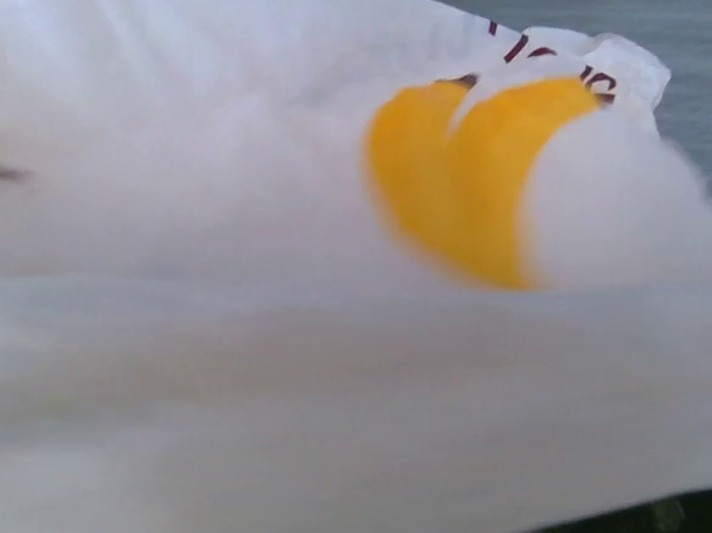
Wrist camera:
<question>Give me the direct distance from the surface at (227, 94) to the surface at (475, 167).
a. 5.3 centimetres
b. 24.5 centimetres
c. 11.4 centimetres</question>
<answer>c</answer>
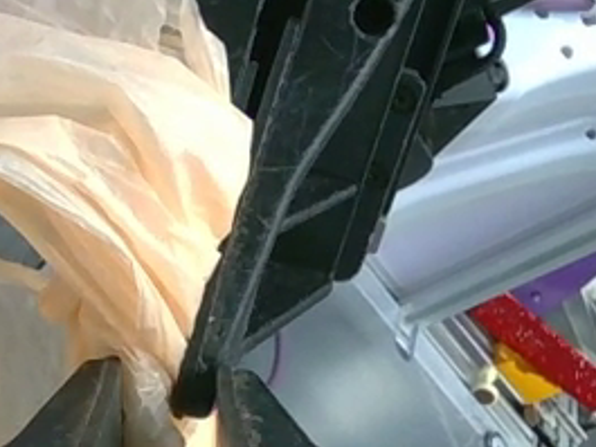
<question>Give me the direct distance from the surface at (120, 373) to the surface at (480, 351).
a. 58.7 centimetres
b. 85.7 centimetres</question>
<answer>b</answer>
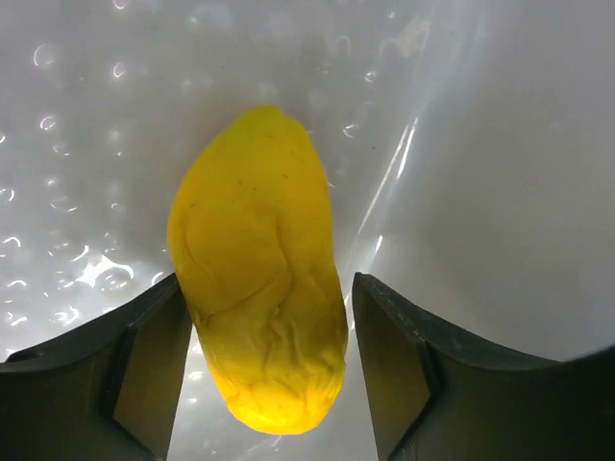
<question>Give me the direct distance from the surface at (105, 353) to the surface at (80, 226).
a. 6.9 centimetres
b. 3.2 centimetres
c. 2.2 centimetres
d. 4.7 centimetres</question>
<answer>a</answer>
